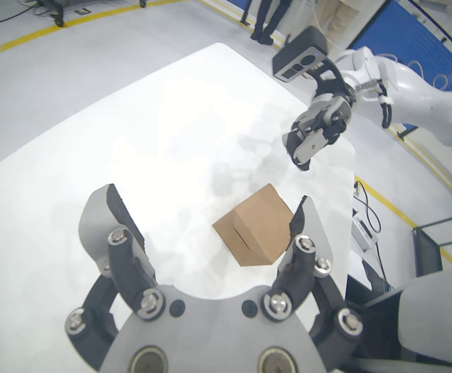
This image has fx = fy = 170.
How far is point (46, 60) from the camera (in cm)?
102.9
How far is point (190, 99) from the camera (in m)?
0.384
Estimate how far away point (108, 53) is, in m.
1.231
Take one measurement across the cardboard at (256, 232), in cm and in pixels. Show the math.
True span ≈ 10.9 cm
Edges: (231, 251), (289, 209)
Span in pixels = sqrt((289 - 231)^2 + (251 - 209)^2) = 72 px
